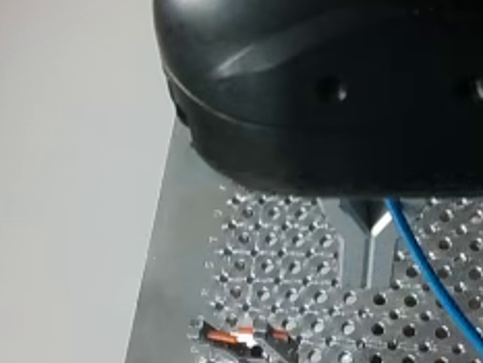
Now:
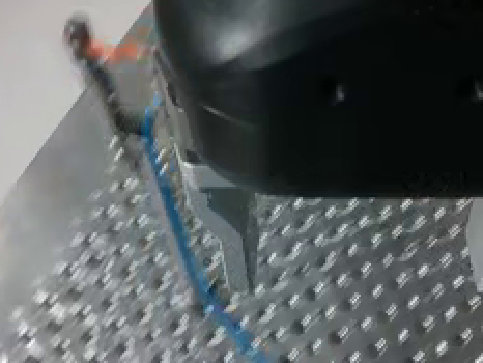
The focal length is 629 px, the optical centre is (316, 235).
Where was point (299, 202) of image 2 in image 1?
[370, 284]
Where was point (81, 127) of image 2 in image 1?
[165, 263]
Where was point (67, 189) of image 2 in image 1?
[175, 326]
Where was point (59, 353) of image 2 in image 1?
out of view
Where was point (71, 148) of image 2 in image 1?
[164, 285]
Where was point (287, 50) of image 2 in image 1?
on the gripper
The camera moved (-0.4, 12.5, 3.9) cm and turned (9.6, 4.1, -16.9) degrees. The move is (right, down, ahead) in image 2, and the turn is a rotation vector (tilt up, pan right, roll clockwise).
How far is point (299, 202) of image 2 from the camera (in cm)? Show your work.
Match in image 1: (370, 284)
Lens distortion: small
Corrected for the turn = (370, 284) rotated by (-9.6, -4.1, 16.9) degrees = (294, 398)
Disparity in y = 398 - 202 = 196 px
Pixels from centre = 398 - 235 = 163 px
Depth = (focal length · move down - pixels from centre · move ahead) / disparity = (629 · 12.5 - 163 · 3.9) / 196 = (7862.5 - 635.7) / 196 = 7226.8 / 196 = 36.9 cm
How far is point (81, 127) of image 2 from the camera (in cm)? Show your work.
Match in image 1: (165, 263)
Lens distortion: small
Corrected for the turn = (165, 263) rotated by (-9.6, -4.1, 16.9) degrees = (97, 316)
Disparity in y = 316 - 127 = 189 px
Pixels from centre = 316 - 235 = 81 px
Depth = (focal length · move down - pixels from centre · move ahead) / disparity = (629 · 12.5 - 81 · 3.9) / 189 = (7862.5 - 315.9) / 189 = 7546.6 / 189 = 39.9 cm
